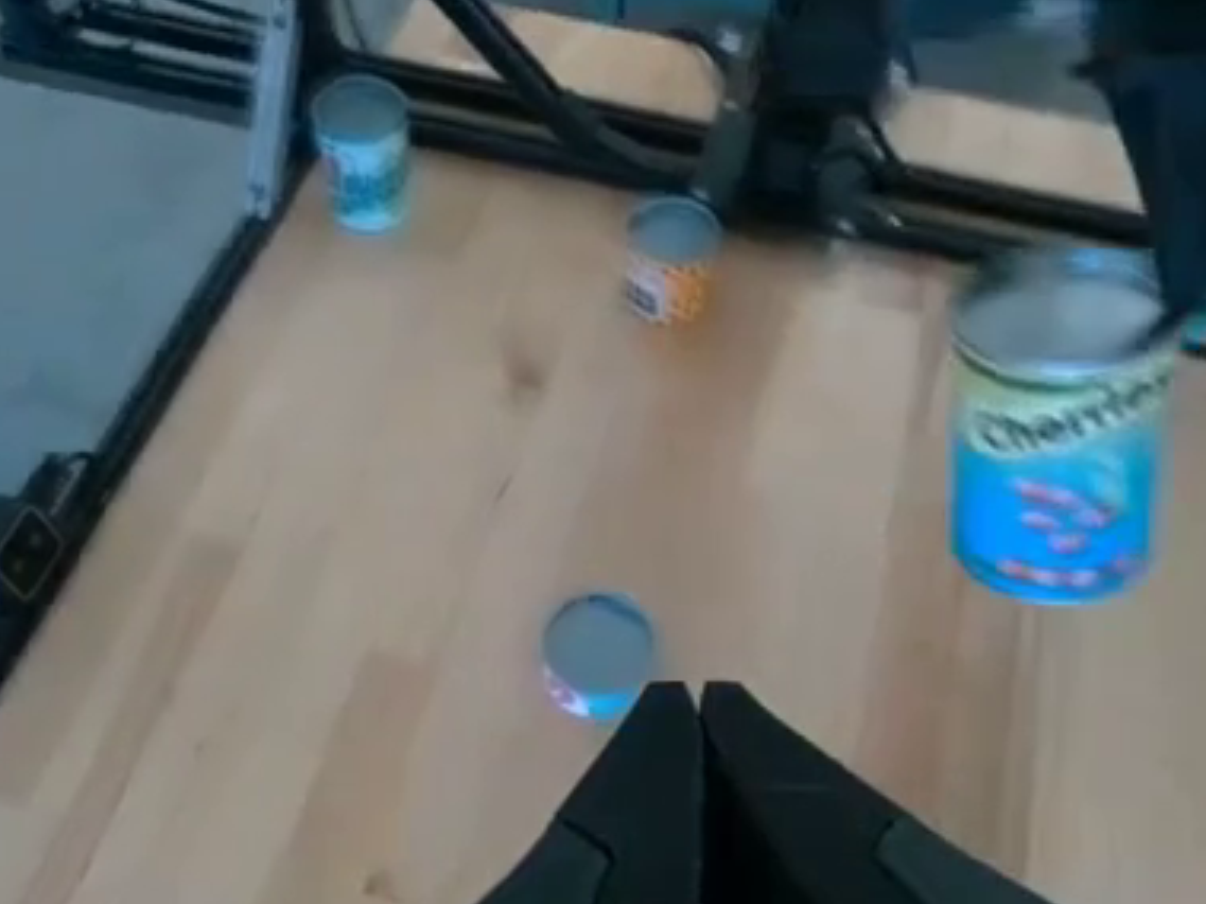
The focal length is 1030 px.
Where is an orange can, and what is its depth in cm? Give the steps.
Position in the image: (676, 230)
Edges: (669, 323), (676, 199)
Size in the image = sqrt((676 - 669)^2 + (323 - 199)^2) = 124 px
Actual size: about 8.3 cm
Distance from the camera = focal length * actual size / size in the image = 1030 * 8.3 / 124 = 68.9 cm
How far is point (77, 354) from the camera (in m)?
1.753
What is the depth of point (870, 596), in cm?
62.5
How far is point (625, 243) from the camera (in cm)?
76.4
